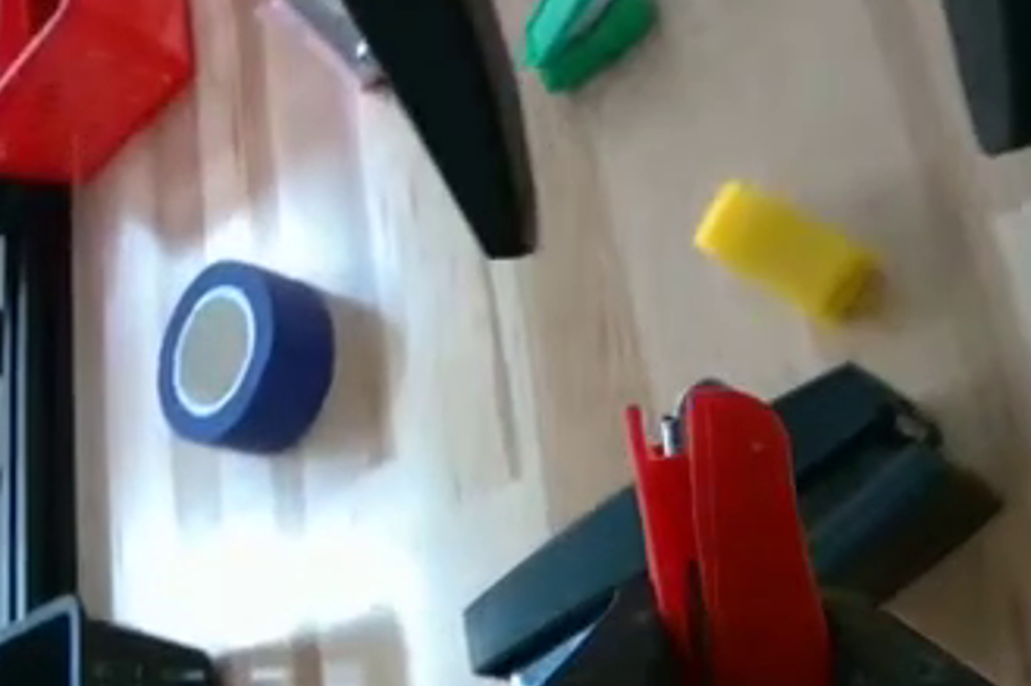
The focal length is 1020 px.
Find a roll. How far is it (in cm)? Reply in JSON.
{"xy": [245, 352], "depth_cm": 31.7}
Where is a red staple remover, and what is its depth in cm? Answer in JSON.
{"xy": [719, 499], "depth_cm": 9.1}
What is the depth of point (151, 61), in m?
0.399
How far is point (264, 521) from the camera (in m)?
0.338
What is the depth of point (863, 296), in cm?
22.5
